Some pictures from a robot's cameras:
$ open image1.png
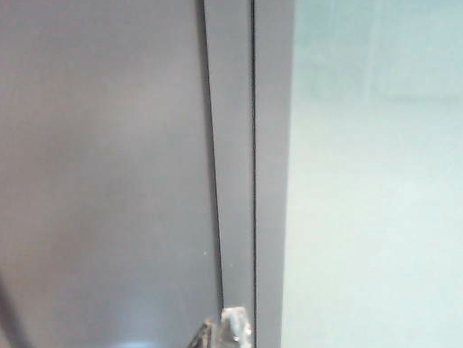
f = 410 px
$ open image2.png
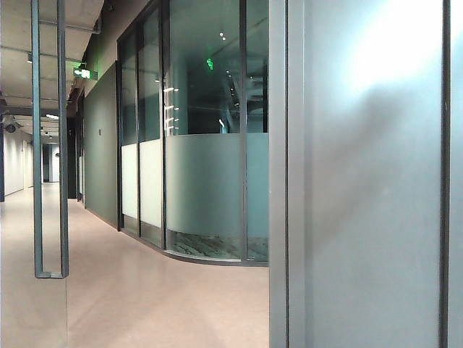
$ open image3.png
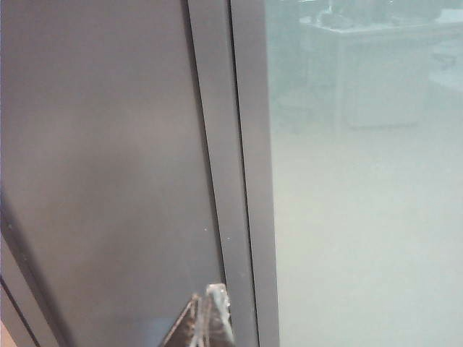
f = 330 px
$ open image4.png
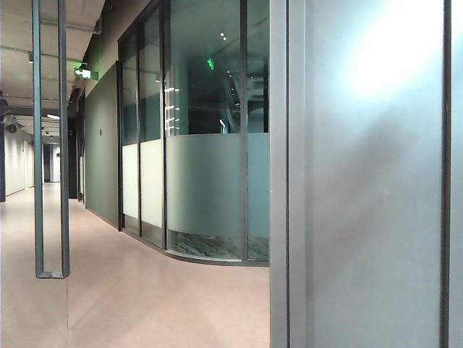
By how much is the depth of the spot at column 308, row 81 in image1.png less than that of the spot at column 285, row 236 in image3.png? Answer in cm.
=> 7.0 centimetres.
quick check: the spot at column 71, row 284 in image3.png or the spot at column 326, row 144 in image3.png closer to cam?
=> The spot at column 326, row 144 in image3.png.
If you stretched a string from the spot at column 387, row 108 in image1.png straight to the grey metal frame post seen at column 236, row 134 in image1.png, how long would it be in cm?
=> 10.9 centimetres.
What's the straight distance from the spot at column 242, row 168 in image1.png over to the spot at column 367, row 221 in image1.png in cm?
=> 12.4 centimetres.
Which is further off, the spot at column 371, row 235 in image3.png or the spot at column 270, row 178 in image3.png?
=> The spot at column 371, row 235 in image3.png.
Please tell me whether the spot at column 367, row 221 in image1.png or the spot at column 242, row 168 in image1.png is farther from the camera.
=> The spot at column 367, row 221 in image1.png.
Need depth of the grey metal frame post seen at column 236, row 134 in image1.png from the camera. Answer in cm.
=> 28.0 centimetres.
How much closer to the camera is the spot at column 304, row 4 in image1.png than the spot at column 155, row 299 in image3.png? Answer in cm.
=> 12.1 centimetres.
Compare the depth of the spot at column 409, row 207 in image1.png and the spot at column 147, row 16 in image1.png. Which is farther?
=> The spot at column 409, row 207 in image1.png.
